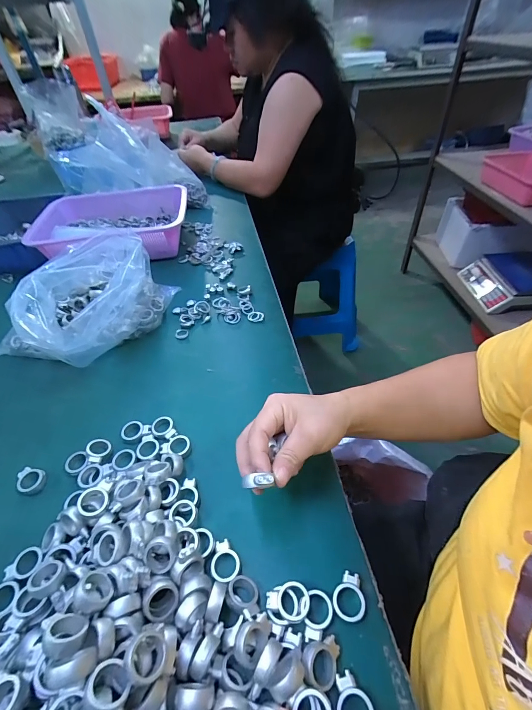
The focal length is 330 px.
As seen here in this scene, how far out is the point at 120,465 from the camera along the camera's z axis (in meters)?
0.36

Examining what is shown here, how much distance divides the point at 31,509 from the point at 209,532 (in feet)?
0.65

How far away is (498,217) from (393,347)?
1.978 ft

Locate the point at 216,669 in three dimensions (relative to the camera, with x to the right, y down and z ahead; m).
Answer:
(-0.036, 0.227, 0.236)

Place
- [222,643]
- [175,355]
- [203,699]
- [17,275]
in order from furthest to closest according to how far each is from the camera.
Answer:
1. [17,275]
2. [175,355]
3. [222,643]
4. [203,699]

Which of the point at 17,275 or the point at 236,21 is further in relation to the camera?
the point at 236,21

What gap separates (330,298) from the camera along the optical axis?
1.69 meters

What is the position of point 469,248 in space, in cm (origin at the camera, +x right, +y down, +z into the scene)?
(81.9, -42.9, 131.4)

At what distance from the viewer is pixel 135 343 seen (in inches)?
20.46

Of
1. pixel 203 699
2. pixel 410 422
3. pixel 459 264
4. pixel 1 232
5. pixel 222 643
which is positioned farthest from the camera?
pixel 459 264

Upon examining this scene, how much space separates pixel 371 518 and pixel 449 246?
1.35 metres

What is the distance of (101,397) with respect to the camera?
455 mm

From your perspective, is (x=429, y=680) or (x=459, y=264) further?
(x=459, y=264)

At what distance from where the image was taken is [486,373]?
30.3cm

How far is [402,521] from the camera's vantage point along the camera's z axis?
412 millimetres

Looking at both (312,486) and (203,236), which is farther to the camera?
(203,236)

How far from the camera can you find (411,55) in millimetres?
1469

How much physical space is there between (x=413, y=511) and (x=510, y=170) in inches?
43.99

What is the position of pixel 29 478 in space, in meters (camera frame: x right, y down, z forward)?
(-0.262, 0.136, 0.362)

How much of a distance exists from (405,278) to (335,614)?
1685mm

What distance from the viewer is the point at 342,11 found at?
1172 millimetres

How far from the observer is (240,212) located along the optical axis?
2.714ft

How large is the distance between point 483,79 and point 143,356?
1857 millimetres
